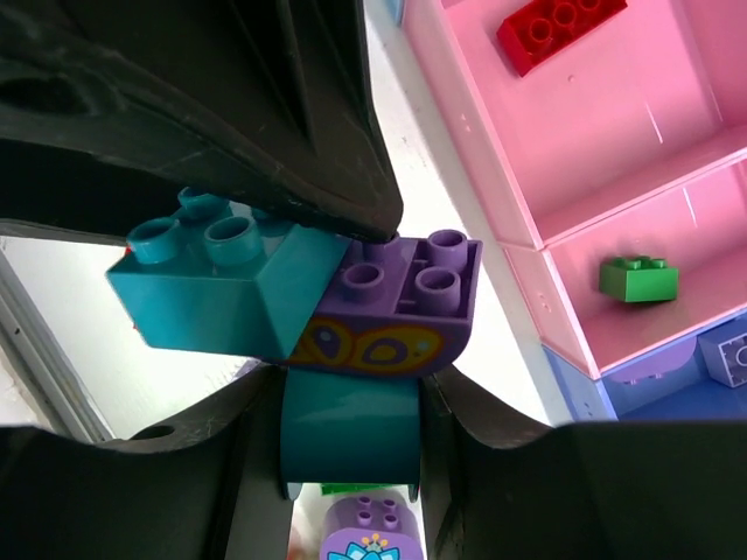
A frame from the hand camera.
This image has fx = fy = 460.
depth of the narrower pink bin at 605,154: 29.1 centimeters.
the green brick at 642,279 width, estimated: 2.6 centimeters.
